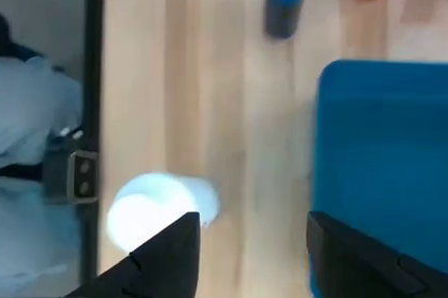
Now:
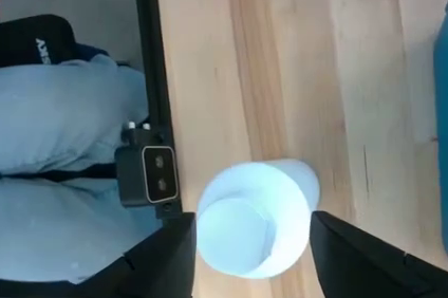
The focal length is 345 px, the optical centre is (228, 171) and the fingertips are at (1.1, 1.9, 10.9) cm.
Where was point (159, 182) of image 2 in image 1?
[82, 185]
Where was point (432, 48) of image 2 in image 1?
[313, 107]
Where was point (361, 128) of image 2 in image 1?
[257, 160]
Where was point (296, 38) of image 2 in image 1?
[214, 80]
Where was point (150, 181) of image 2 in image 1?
[76, 182]
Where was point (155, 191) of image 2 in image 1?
[79, 192]
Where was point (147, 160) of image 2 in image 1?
[75, 164]
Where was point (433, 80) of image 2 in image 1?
[312, 131]
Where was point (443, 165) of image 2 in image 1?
[310, 197]
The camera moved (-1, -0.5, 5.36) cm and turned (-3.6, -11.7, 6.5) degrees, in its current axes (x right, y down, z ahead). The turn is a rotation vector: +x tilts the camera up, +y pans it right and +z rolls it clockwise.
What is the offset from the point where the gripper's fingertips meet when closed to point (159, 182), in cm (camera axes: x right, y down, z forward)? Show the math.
Match in image 1: (82, 185)
Lens distortion: small
Without the rotation = (82, 185) rotated by (3.6, 11.7, -6.5) degrees = (161, 175)
Disparity in y = 175 - 182 = -7 px, too small to triangulate
Estimated depth: about 26.0 cm
Right of the camera = (x - centre x) * depth / focal length = (159 - 228) * 26.0 / 345 = -5.2 cm
Down from the camera = (y - centre y) * depth / focal length = (182 - 171) * 26.0 / 345 = 0.8 cm
From the fingertips = (right, down, depth) - fingertips = (-5.2, 0.8, 26.0) - (1.1, 1.9, 10.9) = (-6.3, -1.1, 15.1) cm
Is that point where the fingertips would close? no
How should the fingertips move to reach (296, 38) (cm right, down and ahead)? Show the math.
Match in image 1: (214, 80)
Lens distortion: small
Without the rotation = (214, 80) rotated by (3.6, 11.7, -6.5) degrees = (273, 54)
Disparity in x = 273 - 296 = -23 px
Pixels from centre = 273 - 228 = 45 px
Depth = (focal length * move right - pixels from centre * move ahead) / disparity = (345 * (-1) - 45 * 5.36) / (-23) = (-345 - 241.2) / (-23) = -586.2 / (-23) = 25.5 cm
Right of the camera = (x - centre x) * depth / focal length = (296 - 228) * 25.5 / 345 = 5.0 cm
Down from the camera = (y - centre y) * depth / focal length = (38 - 171) * 25.5 / 345 = -9.8 cm
From the fingertips = (right, down, depth) - fingertips = (5.0, -9.8, 25.5) - (1.1, 1.9, 10.9) = (3.9, -11.7, 14.6) cm
Is that point where the fingertips would close? no
